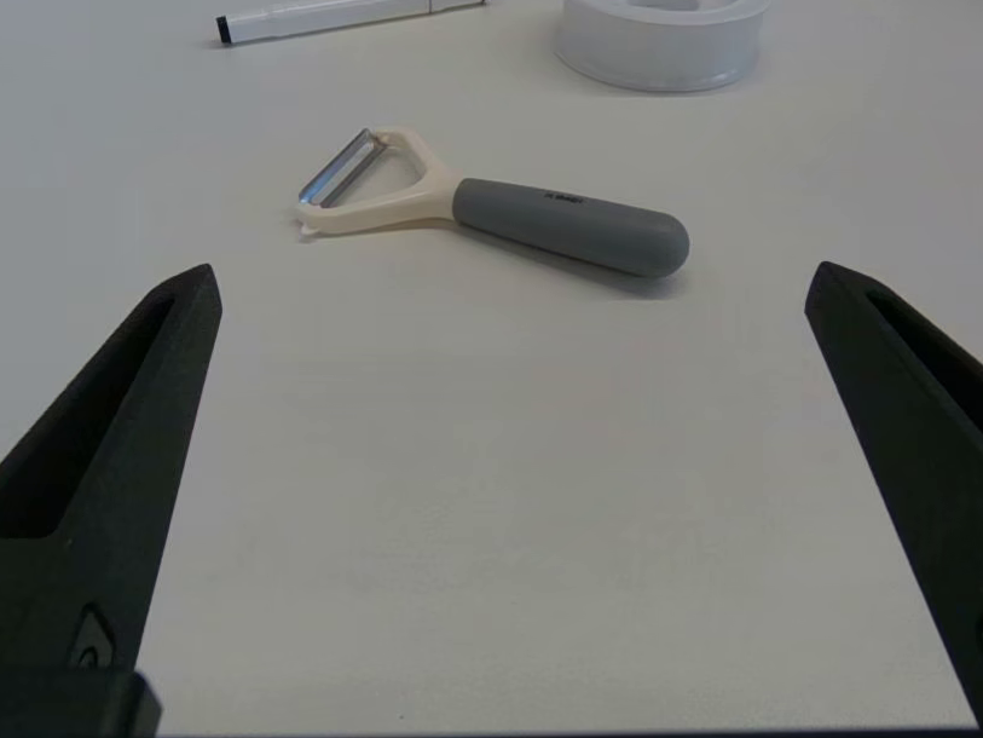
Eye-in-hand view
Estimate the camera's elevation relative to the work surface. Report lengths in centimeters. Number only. 17.8
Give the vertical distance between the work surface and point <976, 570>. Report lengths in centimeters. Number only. 10.2
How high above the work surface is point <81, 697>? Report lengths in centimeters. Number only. 11.8
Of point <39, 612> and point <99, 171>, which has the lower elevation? point <99, 171>
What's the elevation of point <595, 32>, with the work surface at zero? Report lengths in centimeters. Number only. 2.4
